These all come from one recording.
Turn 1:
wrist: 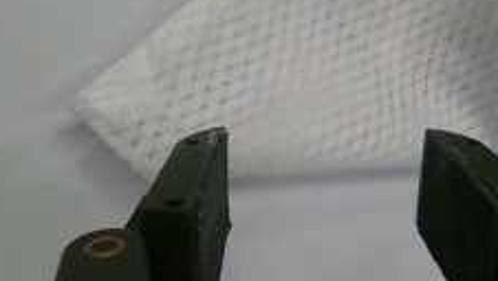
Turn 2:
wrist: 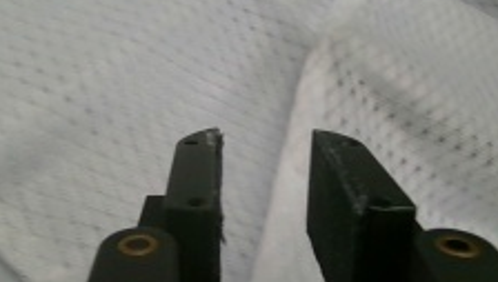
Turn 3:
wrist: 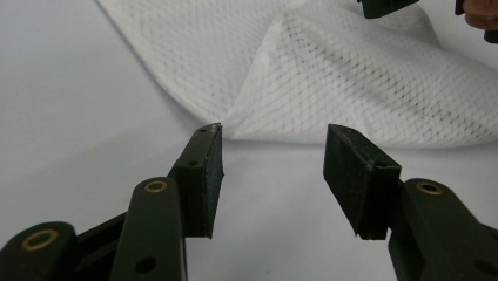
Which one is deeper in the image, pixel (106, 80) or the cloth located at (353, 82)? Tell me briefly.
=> The cloth located at (353, 82), by depth.
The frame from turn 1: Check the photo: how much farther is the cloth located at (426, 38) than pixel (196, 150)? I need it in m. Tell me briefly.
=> 0.112 metres farther.
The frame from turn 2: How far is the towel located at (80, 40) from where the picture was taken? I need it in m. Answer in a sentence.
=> The depth is 0.166 metres.
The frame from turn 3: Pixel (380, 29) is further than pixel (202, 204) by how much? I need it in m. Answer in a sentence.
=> I'd say 0.164 metres.
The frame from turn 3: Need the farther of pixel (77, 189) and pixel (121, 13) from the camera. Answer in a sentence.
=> Pixel (121, 13) is the more distant one.
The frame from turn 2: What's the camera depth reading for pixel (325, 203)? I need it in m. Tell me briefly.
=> Approximately 0.096 metres.
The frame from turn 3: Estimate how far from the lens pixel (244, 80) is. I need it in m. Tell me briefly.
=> 0.174 metres.
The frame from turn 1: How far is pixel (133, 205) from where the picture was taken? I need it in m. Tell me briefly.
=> Approximately 0.152 metres.
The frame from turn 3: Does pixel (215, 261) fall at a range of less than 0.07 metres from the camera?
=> No
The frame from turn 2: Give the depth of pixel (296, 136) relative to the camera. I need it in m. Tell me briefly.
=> About 0.180 metres from the camera.
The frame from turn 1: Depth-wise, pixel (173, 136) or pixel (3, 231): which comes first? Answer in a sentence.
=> That's pixel (3, 231).
